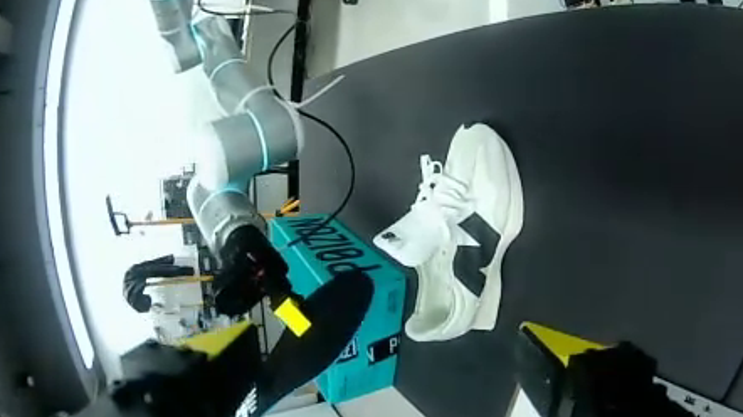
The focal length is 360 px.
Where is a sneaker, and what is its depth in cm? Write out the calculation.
Location: (463, 222)
Endpoints: (419, 341), (477, 125)
Apparent size = √((477 − 419)² + (341 − 125)²) = 224 px
Real size ≈ 28.2 cm
Distance from the camera = focal length × real size ÷ apparent size = 360 × 28.2 ÷ 224 = 45.3 cm
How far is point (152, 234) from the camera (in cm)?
283.1
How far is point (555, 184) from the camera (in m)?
0.377
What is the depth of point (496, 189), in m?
0.404
